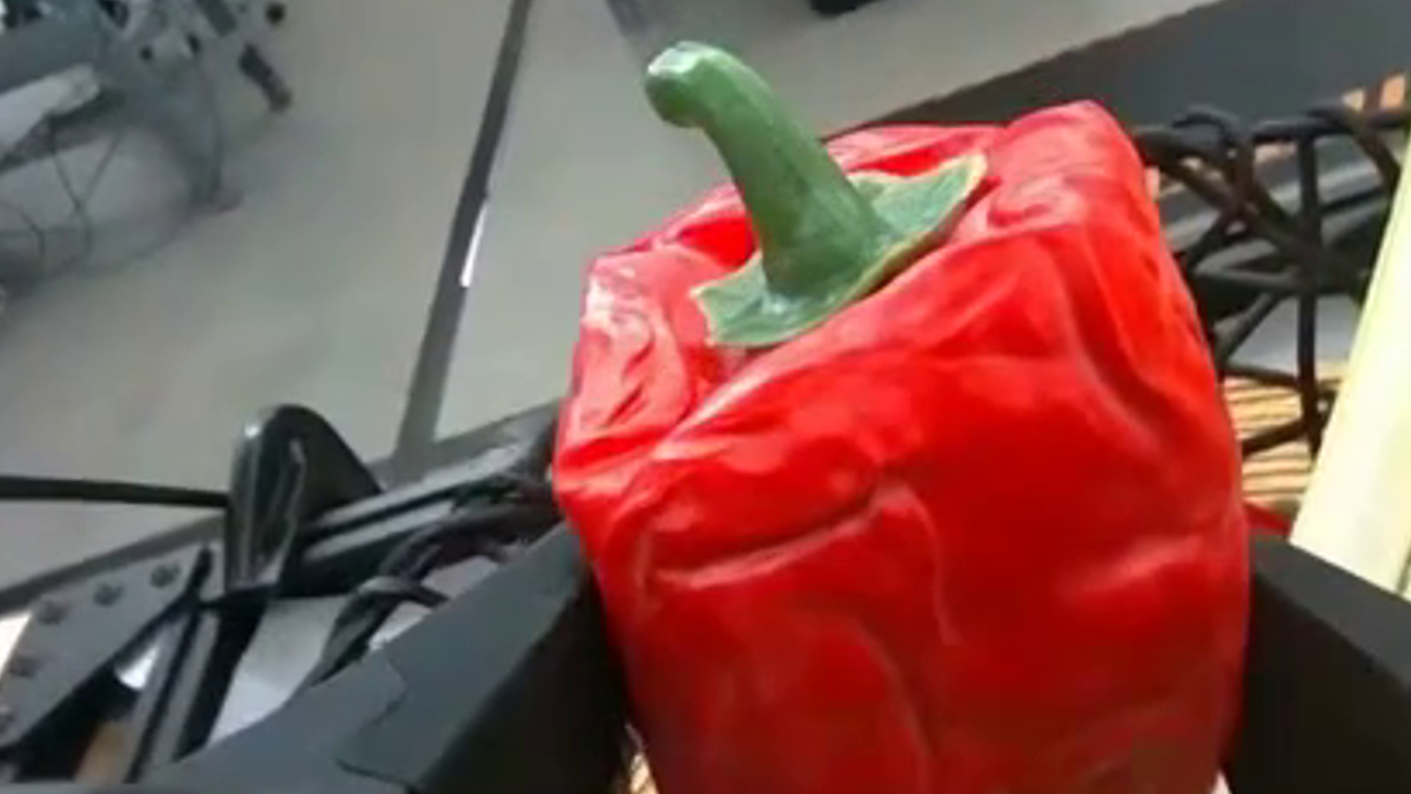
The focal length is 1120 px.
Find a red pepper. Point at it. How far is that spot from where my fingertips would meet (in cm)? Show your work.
Where the fingertips would meet: pixel (914, 562), depth ≈ 11.0 cm
Red pepper: pixel (895, 457), depth ≈ 8.0 cm
Ahead = object depth − fingertip depth = 8.0 − 11.0 = -3.0 cm
Right of the fingertips ≈ -0.4 cm
Down from the fingertips ≈ -1.3 cm
Total distance = √(ahead² + right² + down²) = √((-3.0)² + (-0.4)² + (-1.3)²) = 3.3 cm
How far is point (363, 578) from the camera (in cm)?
33.3
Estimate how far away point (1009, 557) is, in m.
0.082
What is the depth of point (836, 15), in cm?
247.9
